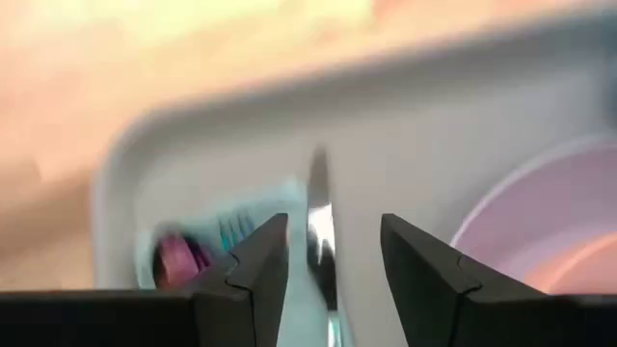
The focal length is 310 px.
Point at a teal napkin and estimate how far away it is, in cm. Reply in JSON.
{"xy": [303, 331], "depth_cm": 20.3}
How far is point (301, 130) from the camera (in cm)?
22.3
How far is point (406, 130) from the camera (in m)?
0.219
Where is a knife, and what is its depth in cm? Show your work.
Location: (320, 227)
Endpoints: (307, 248), (335, 246)
Size in the image = √((335 - 307)² + (248 - 246)²) = 28 px
Physical size ≈ 1.9 cm
Depth = focal length · physical size / size in the image = 310 · 1.9 / 28 = 21.0 cm
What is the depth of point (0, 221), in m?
0.233
